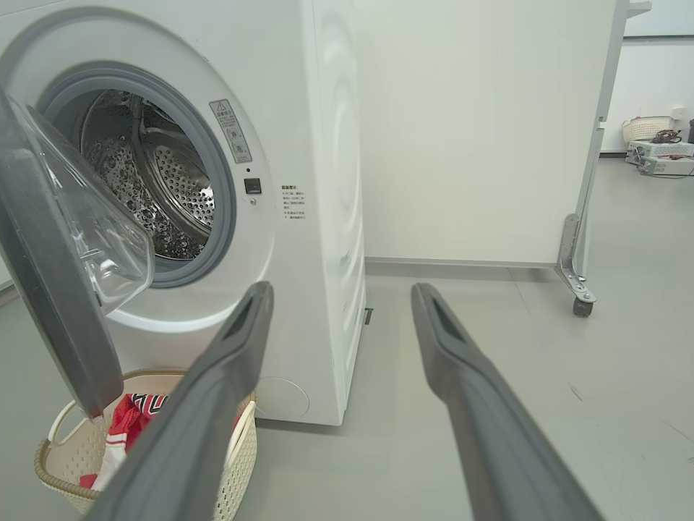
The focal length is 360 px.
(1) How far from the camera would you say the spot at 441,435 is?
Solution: 60.9 cm.
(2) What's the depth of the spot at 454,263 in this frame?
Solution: It's 106.9 cm away.
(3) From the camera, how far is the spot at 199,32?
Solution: Depth: 35.3 cm.
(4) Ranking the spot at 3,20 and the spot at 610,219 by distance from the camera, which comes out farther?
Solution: The more distant is the spot at 610,219.
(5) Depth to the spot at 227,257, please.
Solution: About 49.1 cm.
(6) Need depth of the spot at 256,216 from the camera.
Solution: Maybe 45.5 cm.
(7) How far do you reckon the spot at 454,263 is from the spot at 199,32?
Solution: 88.8 cm or so.
